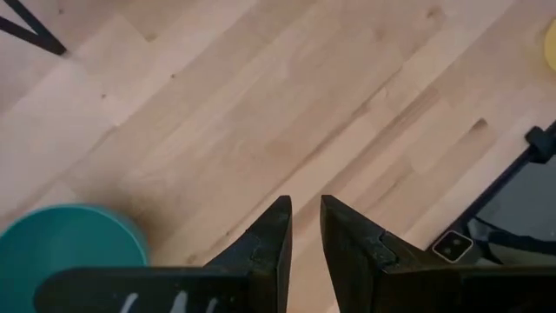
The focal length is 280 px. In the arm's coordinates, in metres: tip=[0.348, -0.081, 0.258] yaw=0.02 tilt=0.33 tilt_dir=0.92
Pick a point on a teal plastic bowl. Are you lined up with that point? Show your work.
Teal plastic bowl: at (68, 236)
Where the gripper would land: (247, 155)
Error right in the picture: about -0.213 m
Error up in the picture: about -0.091 m
Picture right, in the arm's axes = (cos(yaw), sin(yaw)) = (cos(0.02), sin(0.02)) = (1.000, 0.020)
Picture up, in the arm's axes = (-sin(yaw), cos(yaw)) = (-0.020, 1.000)
Move = error right * picture right + error up * picture up = -0.213 * (1.000, 0.020) + (-0.091) * (-0.020, 1.000) = (-0.211, -0.095) m
Target = tip + move = (0.348, -0.081) + (-0.211, -0.095) = (0.137, -0.176) m
Length of the move = sqrt((-0.211)^2 + (-0.095)^2) = 0.231 m
Lined up (within 0.02 m)? 0.231 >= 0.02, so no
